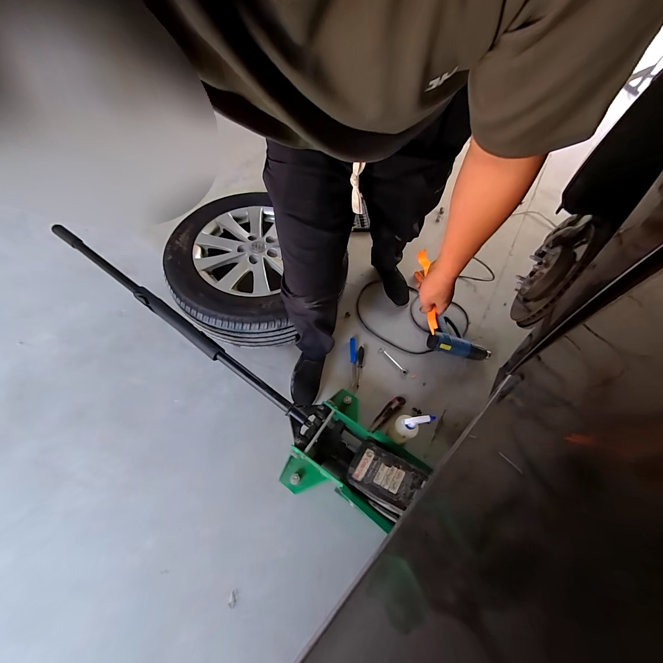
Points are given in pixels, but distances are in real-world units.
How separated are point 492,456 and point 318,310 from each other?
2.243ft

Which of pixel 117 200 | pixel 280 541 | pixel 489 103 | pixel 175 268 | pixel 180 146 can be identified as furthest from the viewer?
pixel 180 146

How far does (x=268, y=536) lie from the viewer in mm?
850

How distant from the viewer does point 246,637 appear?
70.6 centimetres

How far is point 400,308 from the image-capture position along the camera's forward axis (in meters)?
1.29

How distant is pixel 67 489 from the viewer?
0.90 m

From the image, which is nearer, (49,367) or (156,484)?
(156,484)

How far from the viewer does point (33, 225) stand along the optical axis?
1216mm

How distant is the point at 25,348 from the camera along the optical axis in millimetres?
1088

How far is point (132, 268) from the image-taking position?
4.731 ft

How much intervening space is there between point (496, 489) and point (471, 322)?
723 mm

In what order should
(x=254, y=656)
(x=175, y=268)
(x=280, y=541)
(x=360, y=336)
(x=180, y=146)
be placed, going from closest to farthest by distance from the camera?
(x=254, y=656) < (x=280, y=541) < (x=175, y=268) < (x=360, y=336) < (x=180, y=146)

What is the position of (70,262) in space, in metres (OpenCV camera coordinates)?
(-1.165, -0.309, 1.272)

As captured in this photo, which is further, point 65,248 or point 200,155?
point 200,155

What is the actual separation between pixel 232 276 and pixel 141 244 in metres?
0.83

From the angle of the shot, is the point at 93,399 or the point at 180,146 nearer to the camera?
the point at 93,399

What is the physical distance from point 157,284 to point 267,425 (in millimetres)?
1019

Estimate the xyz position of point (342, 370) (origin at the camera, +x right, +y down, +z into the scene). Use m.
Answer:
(0.044, 0.154, 1.119)

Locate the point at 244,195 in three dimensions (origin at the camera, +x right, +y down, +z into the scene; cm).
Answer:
(-38.7, -60.2, 126.6)

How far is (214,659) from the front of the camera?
2.266ft

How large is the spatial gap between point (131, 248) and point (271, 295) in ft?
3.34

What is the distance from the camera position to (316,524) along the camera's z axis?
0.87m

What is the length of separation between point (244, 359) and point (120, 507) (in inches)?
22.96
